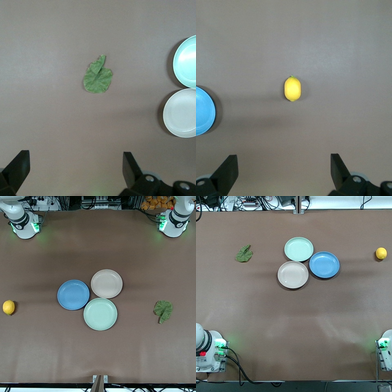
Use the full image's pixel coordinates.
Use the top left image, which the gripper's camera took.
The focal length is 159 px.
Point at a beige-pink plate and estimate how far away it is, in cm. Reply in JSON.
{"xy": [187, 113], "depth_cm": 62.9}
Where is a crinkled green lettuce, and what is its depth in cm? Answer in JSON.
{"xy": [97, 77], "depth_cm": 61.6}
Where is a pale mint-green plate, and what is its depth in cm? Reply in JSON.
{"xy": [195, 61], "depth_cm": 59.7}
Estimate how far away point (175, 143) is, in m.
0.656
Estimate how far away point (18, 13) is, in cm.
58.6
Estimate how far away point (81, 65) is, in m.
0.613
